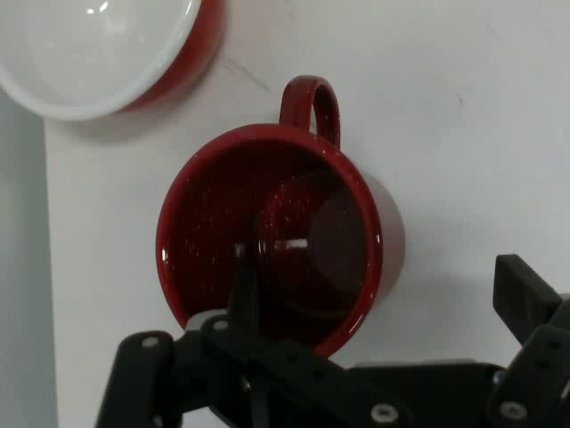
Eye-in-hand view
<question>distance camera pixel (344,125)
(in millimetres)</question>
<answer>Approx. 286 mm.</answer>
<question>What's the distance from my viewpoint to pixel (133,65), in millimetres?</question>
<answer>Approx. 324 mm.</answer>
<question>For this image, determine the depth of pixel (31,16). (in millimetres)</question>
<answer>Approx. 320 mm.</answer>
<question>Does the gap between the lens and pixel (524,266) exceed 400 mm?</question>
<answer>No.</answer>
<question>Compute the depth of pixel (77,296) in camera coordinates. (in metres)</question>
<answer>Approx. 0.347 m.</answer>
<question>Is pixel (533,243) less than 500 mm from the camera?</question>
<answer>Yes.</answer>
